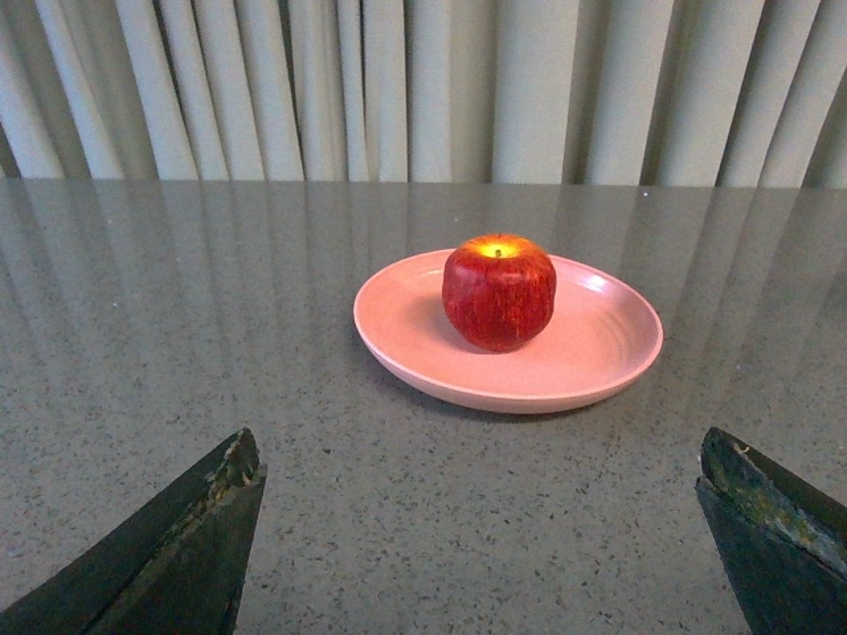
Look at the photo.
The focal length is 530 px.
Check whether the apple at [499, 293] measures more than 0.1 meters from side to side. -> No
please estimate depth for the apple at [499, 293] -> 30.3 centimeters
